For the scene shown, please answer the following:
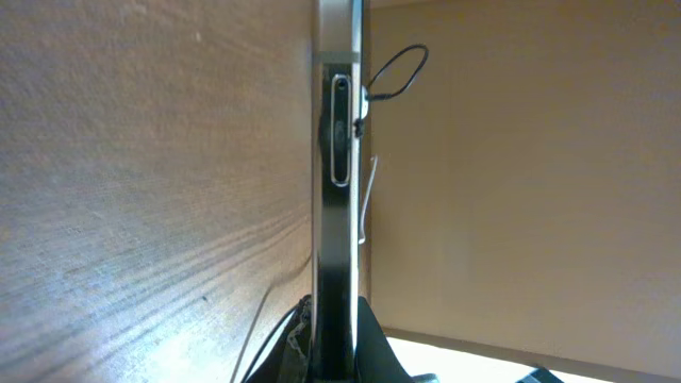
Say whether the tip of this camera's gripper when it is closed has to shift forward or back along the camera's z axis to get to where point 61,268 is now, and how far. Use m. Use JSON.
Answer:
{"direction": "forward", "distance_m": 0.050}

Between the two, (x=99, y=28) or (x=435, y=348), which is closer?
(x=99, y=28)

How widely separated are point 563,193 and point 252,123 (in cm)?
71.3

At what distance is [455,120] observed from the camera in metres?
0.785

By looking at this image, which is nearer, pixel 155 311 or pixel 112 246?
pixel 112 246

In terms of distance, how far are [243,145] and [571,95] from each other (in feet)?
2.401

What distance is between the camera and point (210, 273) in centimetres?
24.4

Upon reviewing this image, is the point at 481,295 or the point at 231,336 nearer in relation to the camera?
the point at 231,336

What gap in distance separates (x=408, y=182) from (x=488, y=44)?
35.3 centimetres

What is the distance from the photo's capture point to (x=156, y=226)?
0.642 feet

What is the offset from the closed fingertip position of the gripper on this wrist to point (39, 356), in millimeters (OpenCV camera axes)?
(-120, 33, 43)

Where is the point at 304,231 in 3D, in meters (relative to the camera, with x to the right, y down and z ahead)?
(-0.044, 0.047, 0.421)

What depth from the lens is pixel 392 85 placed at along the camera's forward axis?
82.8cm

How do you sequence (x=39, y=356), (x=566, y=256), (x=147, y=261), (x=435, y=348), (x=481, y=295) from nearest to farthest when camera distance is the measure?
(x=39, y=356) < (x=147, y=261) < (x=566, y=256) < (x=481, y=295) < (x=435, y=348)

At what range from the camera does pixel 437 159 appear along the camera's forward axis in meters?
0.806

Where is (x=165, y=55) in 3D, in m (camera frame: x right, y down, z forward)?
(-0.103, -0.080, 0.200)

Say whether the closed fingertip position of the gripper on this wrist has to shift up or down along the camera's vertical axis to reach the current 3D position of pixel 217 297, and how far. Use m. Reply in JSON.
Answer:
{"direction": "down", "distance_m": 0.043}

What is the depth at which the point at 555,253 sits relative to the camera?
0.759m

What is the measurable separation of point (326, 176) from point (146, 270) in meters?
0.168

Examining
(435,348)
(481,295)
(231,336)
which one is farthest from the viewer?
(435,348)

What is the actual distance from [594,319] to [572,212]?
0.802 feet

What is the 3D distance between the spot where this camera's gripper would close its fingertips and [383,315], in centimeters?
86.6

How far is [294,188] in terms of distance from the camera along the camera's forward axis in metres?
0.389

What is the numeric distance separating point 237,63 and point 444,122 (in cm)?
61.3

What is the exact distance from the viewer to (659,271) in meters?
0.711

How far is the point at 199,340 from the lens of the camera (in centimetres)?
23.3

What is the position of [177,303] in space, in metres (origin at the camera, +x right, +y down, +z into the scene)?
(-0.101, 0.069, 0.213)
